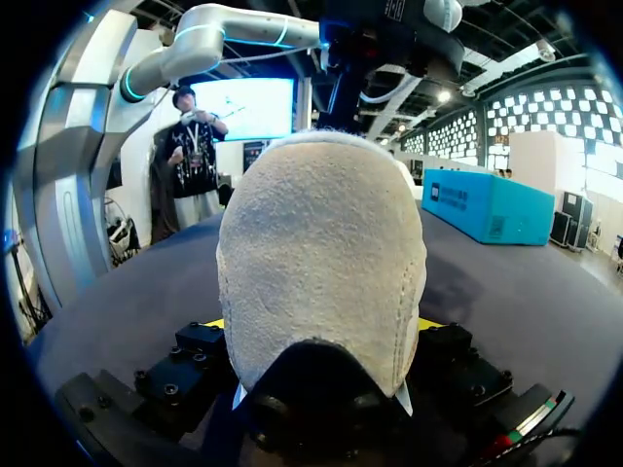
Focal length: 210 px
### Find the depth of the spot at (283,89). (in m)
1.55 m.

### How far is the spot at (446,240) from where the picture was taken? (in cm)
34 cm.

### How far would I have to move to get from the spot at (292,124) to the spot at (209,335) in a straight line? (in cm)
209 cm.

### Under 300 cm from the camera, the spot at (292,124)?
Yep.

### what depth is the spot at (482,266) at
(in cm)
24 cm.

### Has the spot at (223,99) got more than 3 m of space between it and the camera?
Nope.

